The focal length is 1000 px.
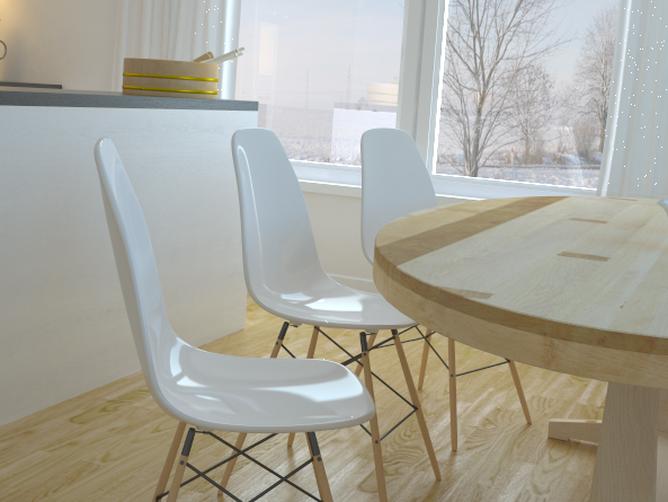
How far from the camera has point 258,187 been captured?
8.42ft

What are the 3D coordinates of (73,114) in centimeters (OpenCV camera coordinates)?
(-78, -41, 296)

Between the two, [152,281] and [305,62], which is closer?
[152,281]

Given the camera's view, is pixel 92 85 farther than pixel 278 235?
Yes

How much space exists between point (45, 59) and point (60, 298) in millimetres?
3073

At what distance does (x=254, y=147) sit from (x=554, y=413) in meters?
1.47

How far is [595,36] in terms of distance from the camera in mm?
4596

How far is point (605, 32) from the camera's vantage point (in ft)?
15.0

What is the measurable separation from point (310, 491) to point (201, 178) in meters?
1.51

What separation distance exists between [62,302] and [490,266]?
1726mm

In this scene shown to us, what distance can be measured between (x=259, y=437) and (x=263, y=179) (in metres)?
0.79

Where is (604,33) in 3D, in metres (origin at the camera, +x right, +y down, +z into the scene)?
(1.25, -1.00, 4.58)

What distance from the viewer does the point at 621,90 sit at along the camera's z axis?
441 cm

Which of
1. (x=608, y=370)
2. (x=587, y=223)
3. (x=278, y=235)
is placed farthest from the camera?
(x=278, y=235)

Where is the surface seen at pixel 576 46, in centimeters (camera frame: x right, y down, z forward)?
(113, -95, 463)

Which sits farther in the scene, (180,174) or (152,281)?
(180,174)

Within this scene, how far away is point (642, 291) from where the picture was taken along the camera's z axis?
1569 millimetres

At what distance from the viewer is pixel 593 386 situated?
3715mm

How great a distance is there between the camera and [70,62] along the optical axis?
563cm

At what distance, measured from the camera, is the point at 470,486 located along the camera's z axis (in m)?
2.67

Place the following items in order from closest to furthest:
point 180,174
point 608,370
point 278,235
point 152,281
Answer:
point 608,370, point 152,281, point 278,235, point 180,174

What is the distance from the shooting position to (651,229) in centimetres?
242

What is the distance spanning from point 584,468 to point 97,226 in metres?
1.63
